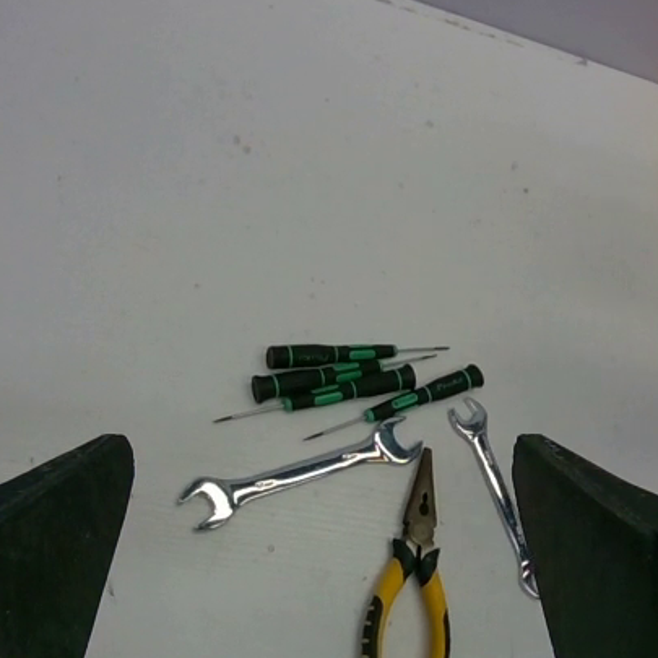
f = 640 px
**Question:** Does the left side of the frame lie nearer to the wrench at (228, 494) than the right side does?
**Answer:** Yes.

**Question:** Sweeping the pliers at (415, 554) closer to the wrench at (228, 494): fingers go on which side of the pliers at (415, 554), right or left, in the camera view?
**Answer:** Right.

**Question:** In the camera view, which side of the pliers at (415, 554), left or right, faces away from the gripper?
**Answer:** Right.

